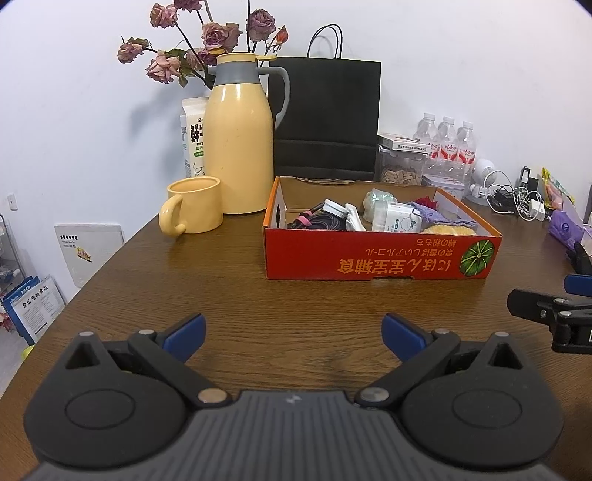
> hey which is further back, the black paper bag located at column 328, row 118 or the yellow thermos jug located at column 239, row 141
The black paper bag.
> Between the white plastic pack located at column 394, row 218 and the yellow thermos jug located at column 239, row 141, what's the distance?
29.6 centimeters.
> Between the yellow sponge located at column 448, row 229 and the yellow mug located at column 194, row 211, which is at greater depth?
The yellow mug.
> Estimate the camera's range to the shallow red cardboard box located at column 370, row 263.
32.4 centimeters.
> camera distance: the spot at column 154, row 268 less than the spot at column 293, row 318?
No.
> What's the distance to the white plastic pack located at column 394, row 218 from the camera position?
39.0 centimeters.
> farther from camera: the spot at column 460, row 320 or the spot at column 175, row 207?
The spot at column 175, row 207.
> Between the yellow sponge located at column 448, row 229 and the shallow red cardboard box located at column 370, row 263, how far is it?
12.4 centimeters.
